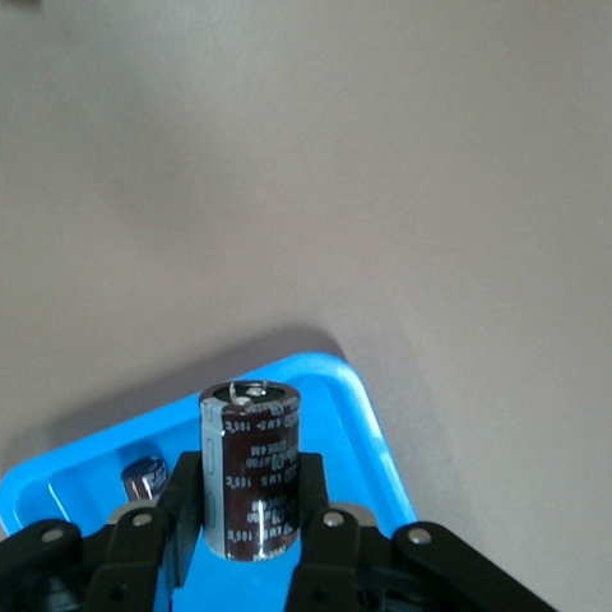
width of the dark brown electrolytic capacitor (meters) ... 0.03
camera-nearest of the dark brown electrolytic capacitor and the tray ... dark brown electrolytic capacitor
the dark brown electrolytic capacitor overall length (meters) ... 0.05
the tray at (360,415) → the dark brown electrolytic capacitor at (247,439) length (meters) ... 0.20
